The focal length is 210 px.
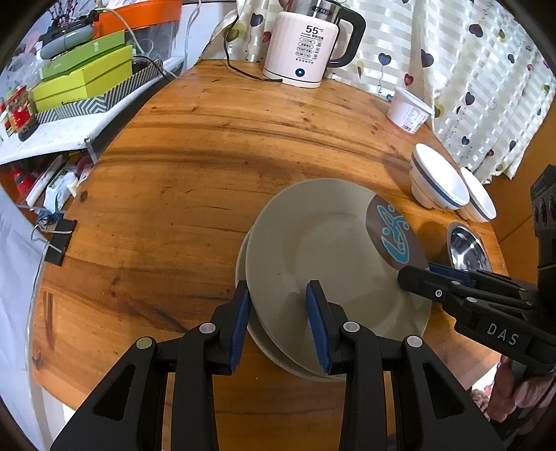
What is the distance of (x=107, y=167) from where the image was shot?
0.600 ft

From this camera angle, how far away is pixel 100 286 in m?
0.12

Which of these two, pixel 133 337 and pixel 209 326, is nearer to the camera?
pixel 209 326

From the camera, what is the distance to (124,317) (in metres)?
0.12

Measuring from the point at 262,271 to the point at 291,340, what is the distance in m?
0.04

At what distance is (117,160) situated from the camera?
19.1 centimetres

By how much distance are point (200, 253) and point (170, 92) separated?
12.87 inches

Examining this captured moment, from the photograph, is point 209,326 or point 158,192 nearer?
point 209,326

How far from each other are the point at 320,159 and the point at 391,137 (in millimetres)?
231

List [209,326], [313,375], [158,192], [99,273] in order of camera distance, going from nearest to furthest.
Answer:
[209,326], [313,375], [99,273], [158,192]

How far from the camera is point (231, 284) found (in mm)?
154

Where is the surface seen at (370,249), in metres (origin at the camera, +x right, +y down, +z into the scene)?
(0.075, 0.013, 0.157)

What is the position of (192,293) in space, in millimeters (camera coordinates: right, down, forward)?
(-61, 44, 144)

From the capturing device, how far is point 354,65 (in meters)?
0.47

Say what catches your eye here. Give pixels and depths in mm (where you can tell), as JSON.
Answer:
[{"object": "round wooden table", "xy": [209, 156], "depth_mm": 217}, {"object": "white tub", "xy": [410, 110], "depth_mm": 355}, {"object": "electric kettle", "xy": [302, 48]}, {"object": "beige plate", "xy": [322, 243], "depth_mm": 149}]

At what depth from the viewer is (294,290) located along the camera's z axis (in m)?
0.12

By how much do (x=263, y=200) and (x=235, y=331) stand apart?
0.463ft

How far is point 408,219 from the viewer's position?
23.6 centimetres
